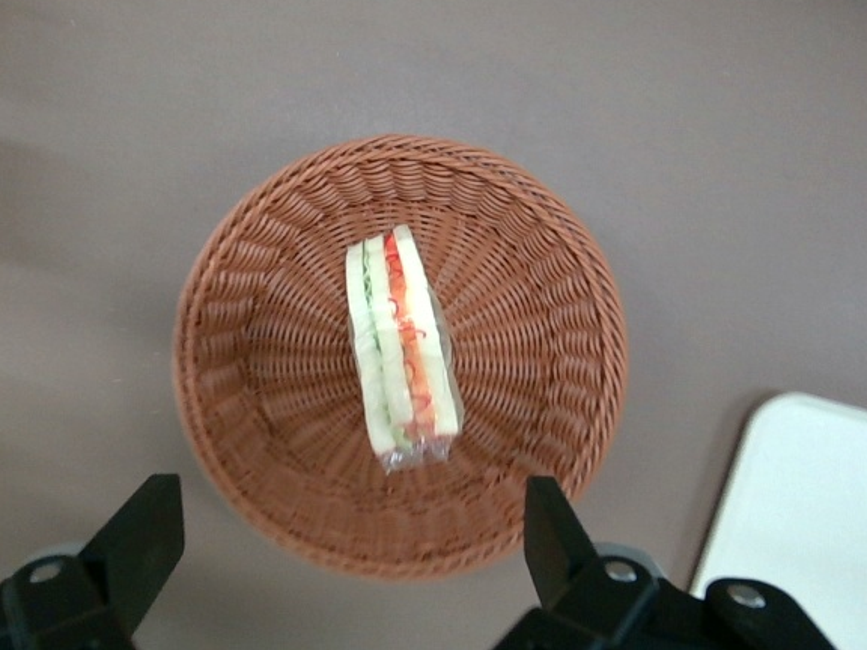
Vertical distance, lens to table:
42 cm
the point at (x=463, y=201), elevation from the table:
2 cm
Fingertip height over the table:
27 cm
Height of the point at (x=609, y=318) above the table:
6 cm
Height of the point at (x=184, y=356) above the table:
5 cm
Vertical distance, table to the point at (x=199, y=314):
4 cm
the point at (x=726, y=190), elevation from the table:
0 cm
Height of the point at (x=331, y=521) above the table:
3 cm
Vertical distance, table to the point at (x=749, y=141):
0 cm
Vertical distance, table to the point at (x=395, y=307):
8 cm
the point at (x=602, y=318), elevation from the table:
6 cm
